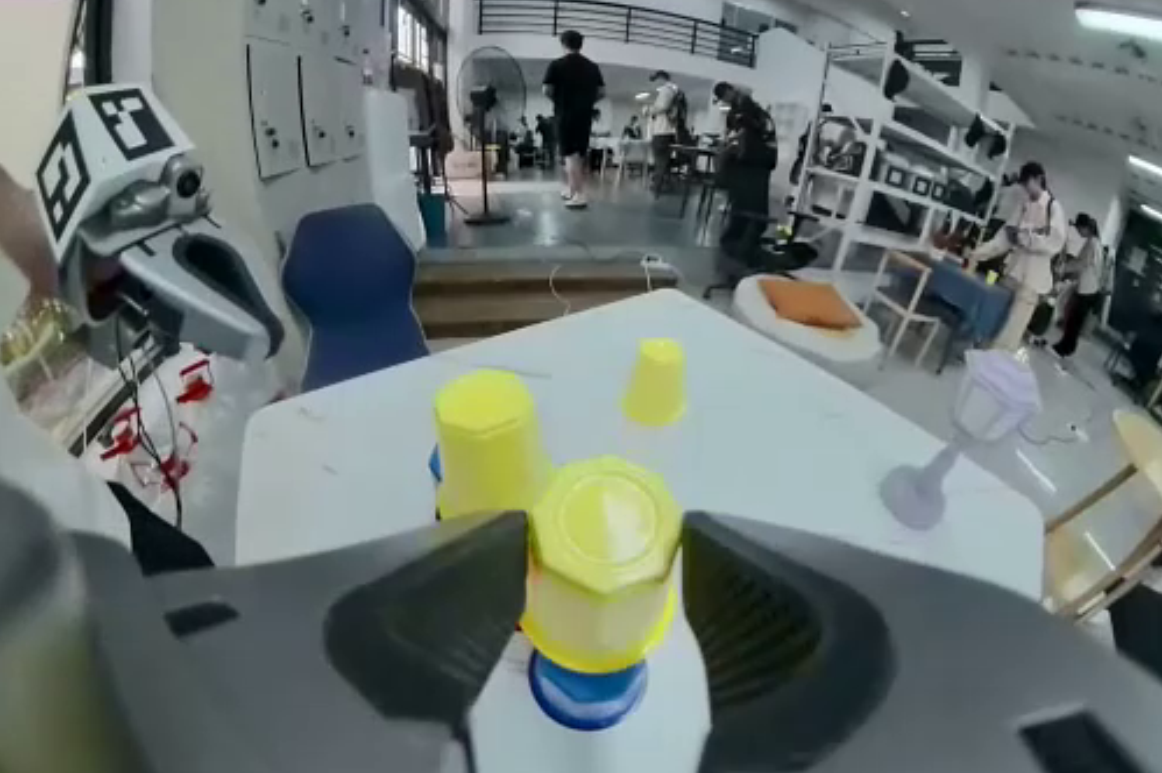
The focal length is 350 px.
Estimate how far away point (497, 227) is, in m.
2.84
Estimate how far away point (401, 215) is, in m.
1.91
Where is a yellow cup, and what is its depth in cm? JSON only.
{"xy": [660, 385], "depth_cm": 35.1}
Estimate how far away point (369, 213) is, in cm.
103.9
